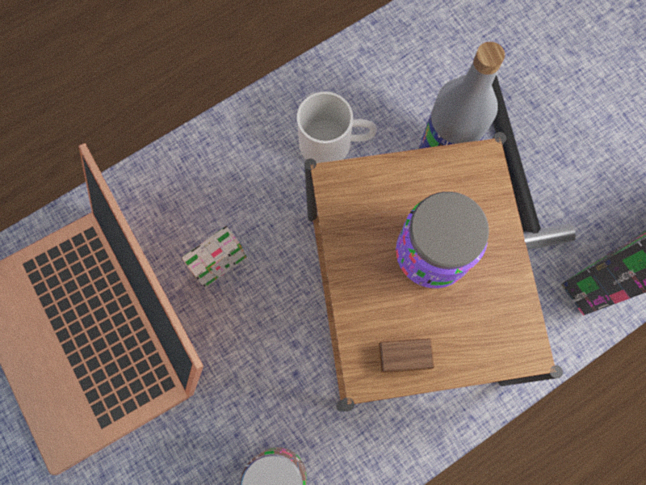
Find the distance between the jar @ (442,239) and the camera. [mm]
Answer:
619
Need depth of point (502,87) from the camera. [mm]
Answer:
1000
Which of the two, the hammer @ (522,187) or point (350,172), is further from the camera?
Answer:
hammer @ (522,187)
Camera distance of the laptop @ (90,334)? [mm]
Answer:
885
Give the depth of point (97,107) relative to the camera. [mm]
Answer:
2018
